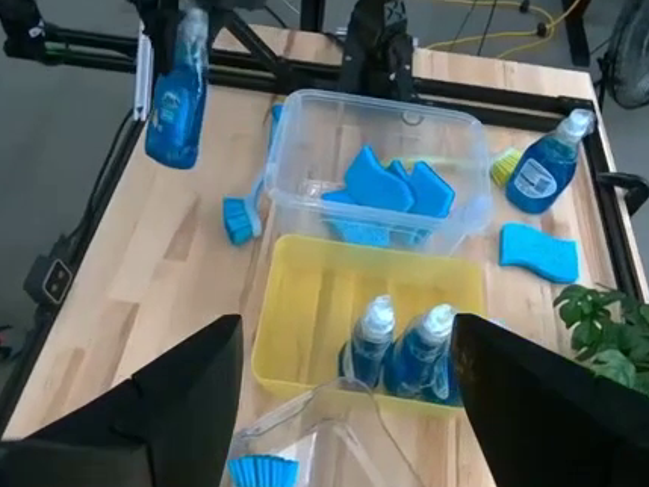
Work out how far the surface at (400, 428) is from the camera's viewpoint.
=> 0.553 m.
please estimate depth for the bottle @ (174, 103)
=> 0.510 m.
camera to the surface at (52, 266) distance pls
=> 0.568 m.
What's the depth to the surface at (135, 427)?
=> 0.059 m.
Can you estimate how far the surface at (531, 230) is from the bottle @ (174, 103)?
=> 0.508 m.
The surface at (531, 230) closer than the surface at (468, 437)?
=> No.
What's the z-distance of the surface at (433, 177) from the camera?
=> 0.629 m.
